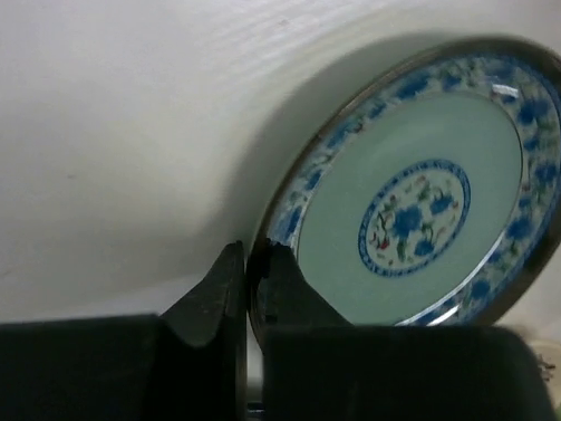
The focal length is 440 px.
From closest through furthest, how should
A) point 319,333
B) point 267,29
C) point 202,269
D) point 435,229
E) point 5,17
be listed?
point 319,333, point 5,17, point 267,29, point 202,269, point 435,229

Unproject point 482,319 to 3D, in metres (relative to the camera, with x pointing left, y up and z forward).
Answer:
(-0.095, -0.051, 0.204)

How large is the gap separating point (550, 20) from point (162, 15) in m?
0.131

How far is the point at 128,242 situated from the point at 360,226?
0.080 metres

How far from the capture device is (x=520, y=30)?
0.145 metres

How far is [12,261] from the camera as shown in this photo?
0.399ft

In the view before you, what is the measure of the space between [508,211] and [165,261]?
14.5 cm

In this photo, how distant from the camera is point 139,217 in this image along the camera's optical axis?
0.129 meters

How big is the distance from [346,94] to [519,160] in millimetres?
89

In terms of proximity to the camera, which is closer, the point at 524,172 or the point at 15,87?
the point at 15,87

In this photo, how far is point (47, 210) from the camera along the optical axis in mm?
118

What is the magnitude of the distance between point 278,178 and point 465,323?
125 mm

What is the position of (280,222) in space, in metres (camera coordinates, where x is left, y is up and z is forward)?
(0.000, -0.004, 0.143)

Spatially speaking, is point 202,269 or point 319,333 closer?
point 319,333

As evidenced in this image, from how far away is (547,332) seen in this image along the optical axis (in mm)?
264

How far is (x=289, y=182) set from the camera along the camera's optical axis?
0.138 metres

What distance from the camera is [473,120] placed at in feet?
0.508

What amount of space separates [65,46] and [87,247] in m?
0.056

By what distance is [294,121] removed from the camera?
13.1 cm

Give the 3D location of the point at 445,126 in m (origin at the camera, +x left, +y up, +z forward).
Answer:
(-0.058, 0.029, 0.152)

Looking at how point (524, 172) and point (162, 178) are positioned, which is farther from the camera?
point (524, 172)

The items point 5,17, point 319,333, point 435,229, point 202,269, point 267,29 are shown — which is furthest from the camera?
point 435,229

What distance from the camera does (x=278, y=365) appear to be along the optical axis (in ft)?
0.121
